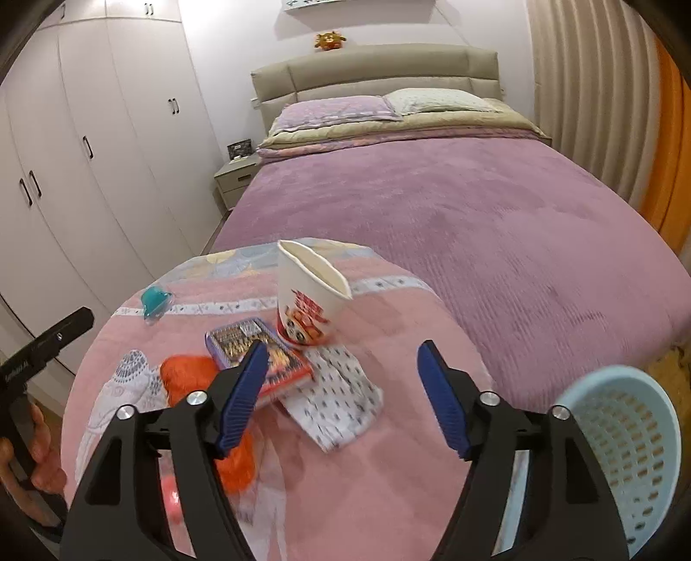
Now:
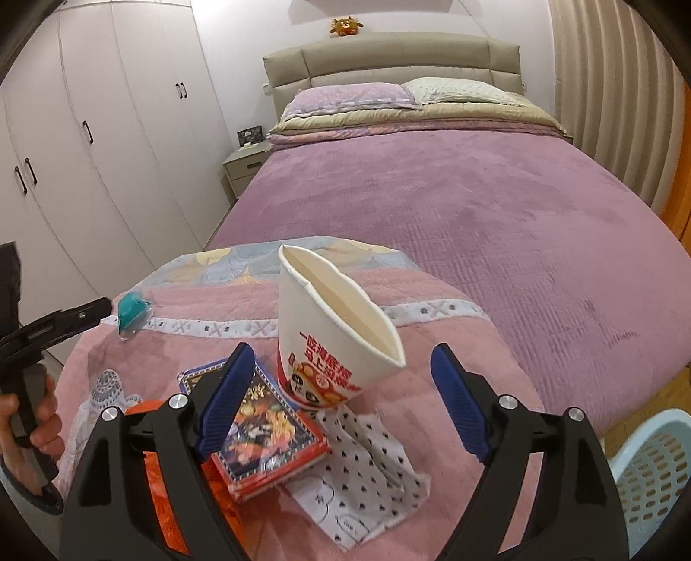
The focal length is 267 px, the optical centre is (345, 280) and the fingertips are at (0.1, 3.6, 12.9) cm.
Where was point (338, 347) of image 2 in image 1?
[315, 294]
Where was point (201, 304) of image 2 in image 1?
[214, 292]
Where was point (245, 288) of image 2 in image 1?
[250, 278]
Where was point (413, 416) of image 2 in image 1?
[370, 353]
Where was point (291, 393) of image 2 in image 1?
[287, 337]
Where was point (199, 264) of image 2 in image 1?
[209, 263]
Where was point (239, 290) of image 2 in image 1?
[245, 280]
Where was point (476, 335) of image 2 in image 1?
[418, 301]
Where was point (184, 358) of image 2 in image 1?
[203, 331]
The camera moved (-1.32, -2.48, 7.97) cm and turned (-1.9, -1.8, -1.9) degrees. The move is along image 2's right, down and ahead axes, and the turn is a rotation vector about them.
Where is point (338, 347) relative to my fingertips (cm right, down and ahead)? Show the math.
In image 1: (315, 294)
Lens distortion: small
Corrected for the turn = (315, 294) rotated by (1.9, 1.8, 1.9) degrees = (323, 284)
Disparity in y = 284 - 347 = -63 px
Pixels from centre = 284 - 280 = 4 px
Depth = (focal length * move down - pixels from centre * move ahead) / disparity = (267 * (-2.48) - 4 * 7.97) / (-63) = (-662.16 - 31.88) / (-63) = -694.04 / (-63) = 11.0 cm
Right of the camera = (x - centre x) * depth / focal length = (338 - 345) * 11.0 / 267 = -0.3 cm
Down from the camera = (y - centre y) * depth / focal length = (347 - 280) * 11.0 / 267 = 2.8 cm
Offset = (right, down, depth) - fingertips = (-0.3, 2.8, 11.0) - (0.1, 3.6, 12.9) = (-0.4, -0.8, -1.9) cm
Between the fingers? maybe
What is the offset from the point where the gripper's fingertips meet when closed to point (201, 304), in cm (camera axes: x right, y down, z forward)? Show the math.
In image 1: (214, 292)
Lens distortion: too large to triangulate
Depth by eye ~ 23.4 cm
Right of the camera ~ -14.2 cm
Down from the camera ~ 2.4 cm
Offset = (right, down, depth) - fingertips = (-14.2, 2.4, 23.4) - (0.1, 3.6, 12.9) = (-14.3, -1.2, 10.5) cm
Between the fingers? no
